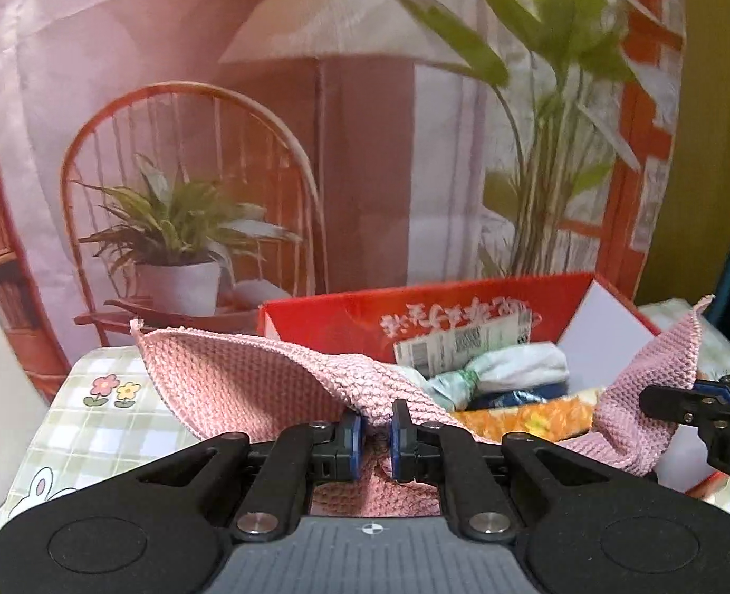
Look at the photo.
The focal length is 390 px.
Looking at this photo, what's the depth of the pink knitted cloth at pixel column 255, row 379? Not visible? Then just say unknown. Approx. 14.1 centimeters.
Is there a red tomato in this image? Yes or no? No.
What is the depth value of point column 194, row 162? Approx. 45.3 centimeters.
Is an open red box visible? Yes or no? Yes.
